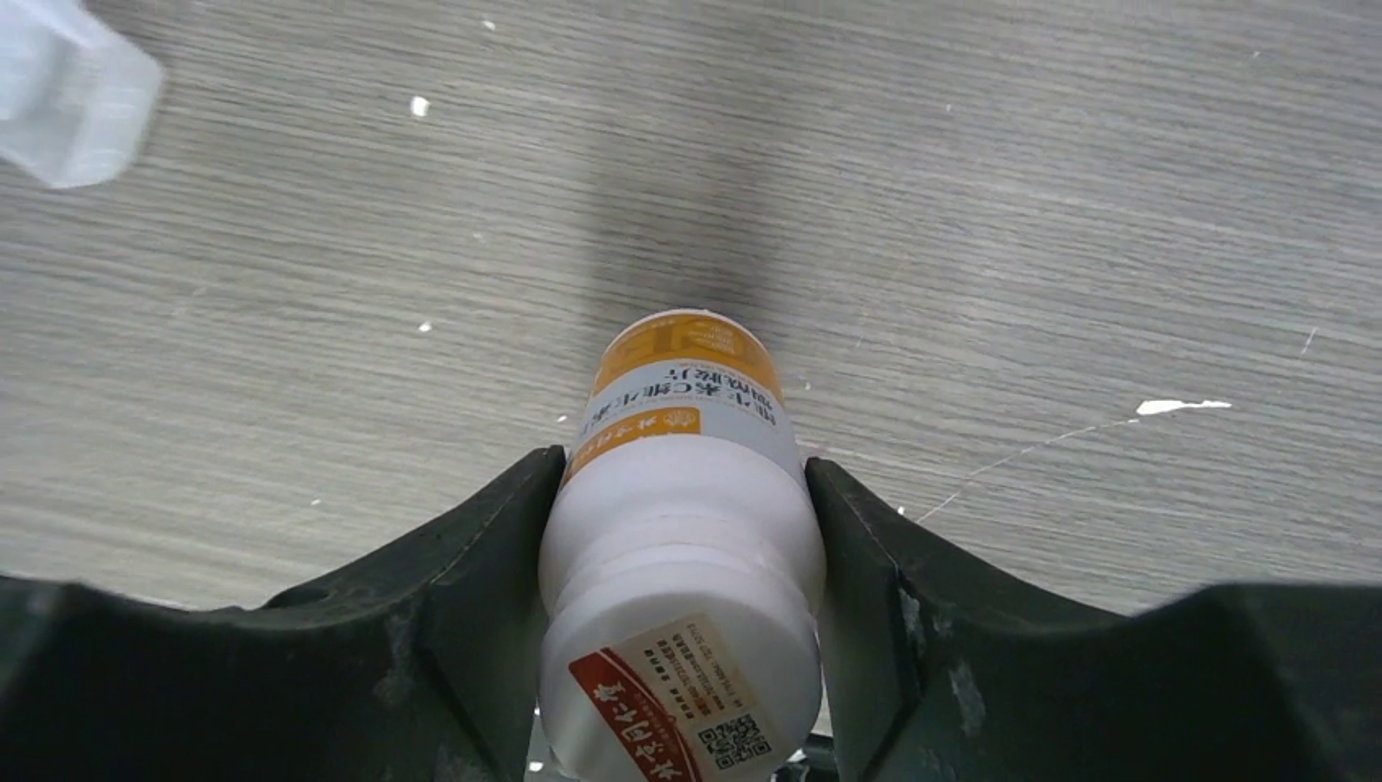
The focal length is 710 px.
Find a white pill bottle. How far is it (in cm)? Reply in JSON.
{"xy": [683, 553], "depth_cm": 9.6}
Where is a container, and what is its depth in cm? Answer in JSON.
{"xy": [79, 77], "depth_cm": 18.2}
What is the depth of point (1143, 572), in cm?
23.0
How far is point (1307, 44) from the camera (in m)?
0.174
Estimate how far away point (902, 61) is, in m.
0.180
